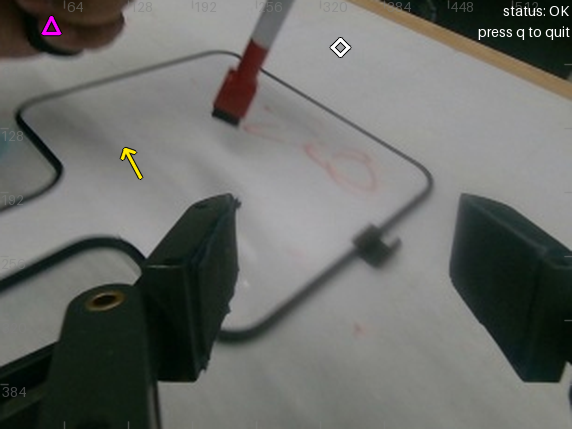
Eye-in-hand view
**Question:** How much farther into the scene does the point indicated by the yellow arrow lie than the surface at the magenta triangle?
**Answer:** 54 mm

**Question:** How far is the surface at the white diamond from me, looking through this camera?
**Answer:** 362 mm

